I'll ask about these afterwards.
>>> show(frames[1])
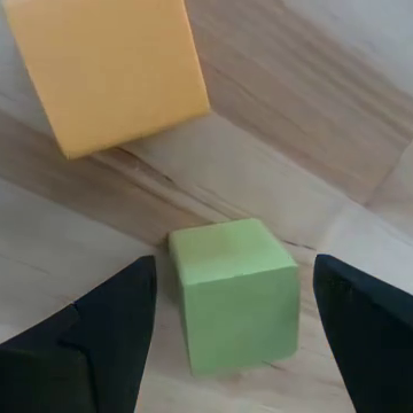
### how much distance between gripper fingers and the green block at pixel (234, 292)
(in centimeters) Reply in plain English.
Distance from the fingertips to the green block at pixel (234, 292): 1.9 cm.

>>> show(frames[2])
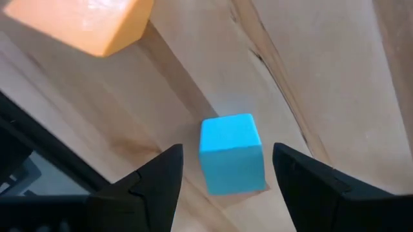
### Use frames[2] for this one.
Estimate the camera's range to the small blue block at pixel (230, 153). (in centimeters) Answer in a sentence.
The small blue block at pixel (230, 153) is at a depth of 9.6 cm.

